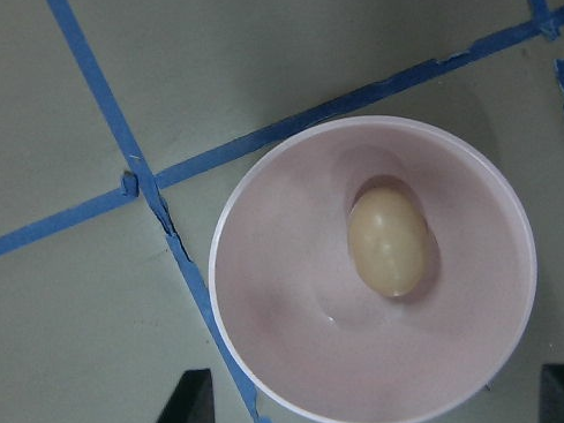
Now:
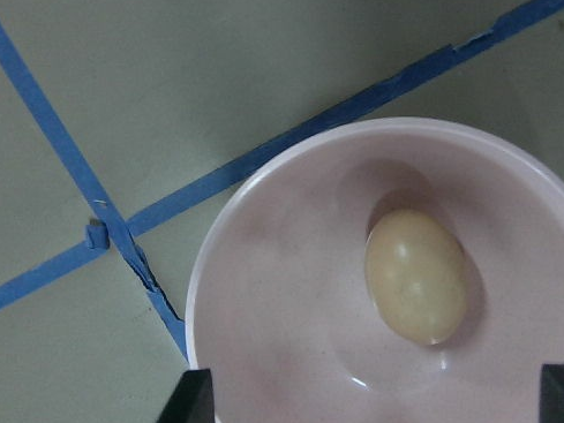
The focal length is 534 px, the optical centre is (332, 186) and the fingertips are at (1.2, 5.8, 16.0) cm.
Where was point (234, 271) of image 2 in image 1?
[247, 224]
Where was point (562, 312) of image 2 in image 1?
[496, 281]
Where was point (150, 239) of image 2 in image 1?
[173, 192]
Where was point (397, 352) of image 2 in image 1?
[366, 300]
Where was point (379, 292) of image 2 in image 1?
[357, 251]
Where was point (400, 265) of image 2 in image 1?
[376, 232]
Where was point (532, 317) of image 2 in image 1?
[474, 283]
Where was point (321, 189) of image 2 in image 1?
[320, 166]
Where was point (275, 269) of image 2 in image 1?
[276, 226]
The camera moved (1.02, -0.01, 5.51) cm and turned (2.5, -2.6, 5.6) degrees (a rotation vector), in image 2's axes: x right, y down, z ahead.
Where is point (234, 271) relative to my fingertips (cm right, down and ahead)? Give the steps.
In image 1: (247, 224)
Lens distortion: small
Corrected for the turn = (247, 224) rotated by (-2.5, 2.6, -5.6) degrees = (277, 254)
Parallax in x = 277 - 234 = 43 px
Pixels from centre = 277 - 332 = -55 px
Depth = (focal length * move right - pixels from centre * move ahead) / parallax = (534 * 1.02 - (-55) * 5.51) / 43 = (544.68 - (-303.05)) / 43 = 847.73 / 43 = 19.7 cm
Right of the camera = (x - centre x) * depth / focal length = (234 - 332) * 19.7 / 534 = -3.6 cm
Down from the camera = (y - centre y) * depth / focal length = (271 - 186) * 19.7 / 534 = 3.1 cm
From the fingertips = (right, down, depth) - fingertips = (-3.6, 3.1, 19.7) - (1.2, 5.8, 16.0) = (-4.8, -2.7, 3.7) cm
Would closing now pinch that exact spot? no
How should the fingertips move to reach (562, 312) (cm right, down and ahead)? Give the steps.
In image 1: (496, 281)
Lens distortion: small
Corrected for the turn = (496, 281) rotated by (-2.5, 2.6, -5.6) degrees = (534, 289)
Parallax in x = 534 - 562 = -28 px
Pixels from centre = 534 - 332 = 202 px
Depth = (focal length * move right - pixels from centre * move ahead) / parallax = (534 * 1.02 - 202 * 5.51) / (-28) = (544.68 - 1113.02) / (-28) = -568.34 / (-28) = 20.3 cm
Right of the camera = (x - centre x) * depth / focal length = (562 - 332) * 20.3 / 534 = 8.7 cm
Down from the camera = (y - centre y) * depth / focal length = (312 - 186) * 20.3 / 534 = 4.8 cm
From the fingertips = (right, down, depth) - fingertips = (8.7, 4.8, 20.3) - (1.2, 5.8, 16.0) = (7.5, -1.0, 4.3) cm
Would closing now pinch that exact spot? no
